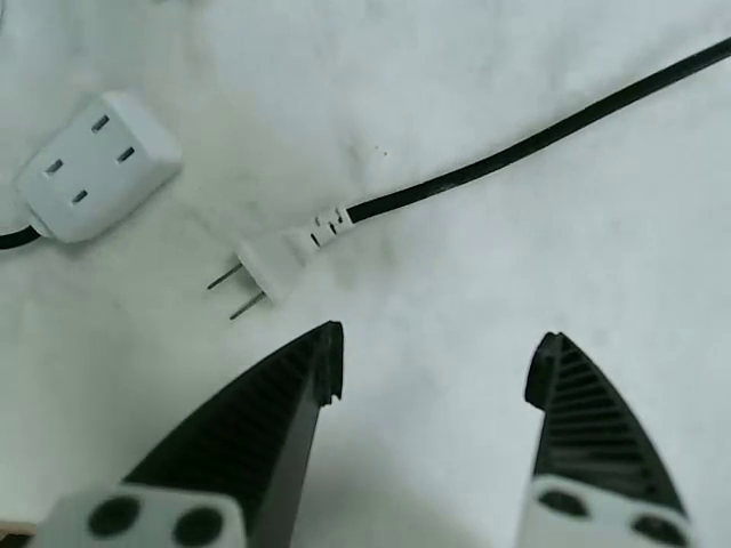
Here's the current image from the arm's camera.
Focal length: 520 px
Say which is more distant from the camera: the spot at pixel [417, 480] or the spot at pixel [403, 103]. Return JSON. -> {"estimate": "spot at pixel [417, 480]"}
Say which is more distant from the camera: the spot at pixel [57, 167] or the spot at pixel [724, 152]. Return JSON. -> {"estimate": "spot at pixel [57, 167]"}
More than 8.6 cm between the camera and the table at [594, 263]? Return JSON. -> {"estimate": true}
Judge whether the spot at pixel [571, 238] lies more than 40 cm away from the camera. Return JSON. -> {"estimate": false}
